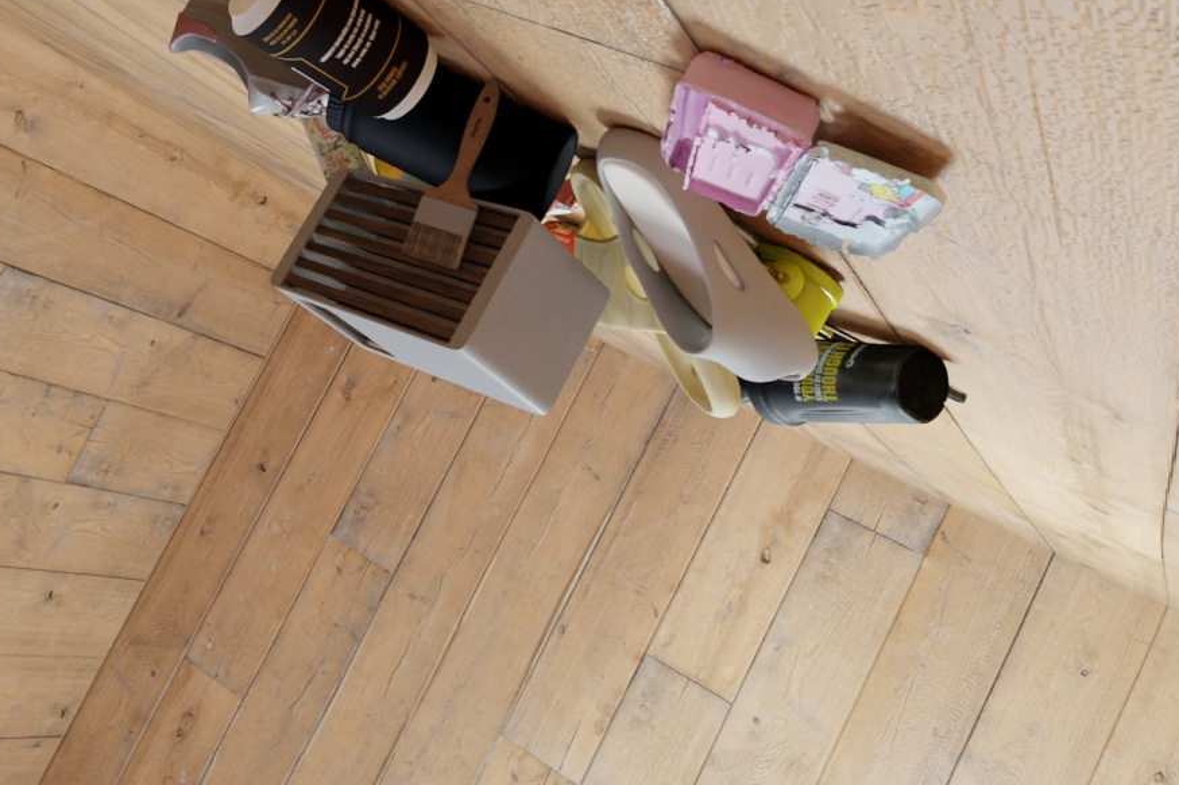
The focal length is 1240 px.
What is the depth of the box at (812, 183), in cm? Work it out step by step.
Edges: (671, 96), (930, 222)
Real size across the line of sight ~ 16.3 cm
Size in the image = sqrt((930 - 671)**2 + (222 - 96)**2) = 288 px
Depth = focal length * real size / size in the image = 1240 * 16.3 / 288 = 70.2 cm
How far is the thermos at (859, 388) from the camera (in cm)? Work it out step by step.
Edges: (740, 384), (949, 381)
Real size across the line of sight ~ 20.3 cm
Size in the image = sqrt((949 - 740)**2 + (384 - 381)**2) = 209 px
Depth = focal length * real size / size in the image = 1240 * 20.3 / 209 = 120.4 cm
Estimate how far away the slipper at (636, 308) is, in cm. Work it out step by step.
Edges: (570, 169), (733, 416)
Real size across the line of sight ~ 25.1 cm
Size in the image = sqrt((733 - 570)**2 + (416 - 169)**2) = 296 px
Depth = focal length * real size / size in the image = 1240 * 25.1 / 296 = 105.1 cm
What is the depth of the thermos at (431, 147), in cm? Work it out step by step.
Edges: (332, 99), (550, 205)
Real size across the line of sight ~ 18.7 cm
Size in the image = sqrt((550 - 332)**2 + (205 - 99)**2) = 242 px
Depth = focal length * real size / size in the image = 1240 * 18.7 / 242 = 95.8 cm
